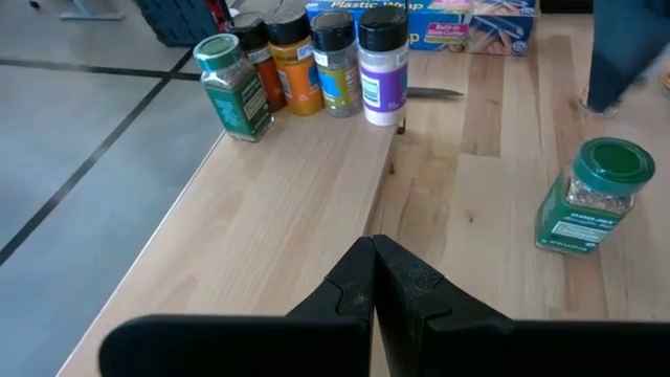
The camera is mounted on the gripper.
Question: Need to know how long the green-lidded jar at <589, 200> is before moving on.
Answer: approximately 10.4cm

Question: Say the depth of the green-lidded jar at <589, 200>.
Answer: approximately 24.1cm

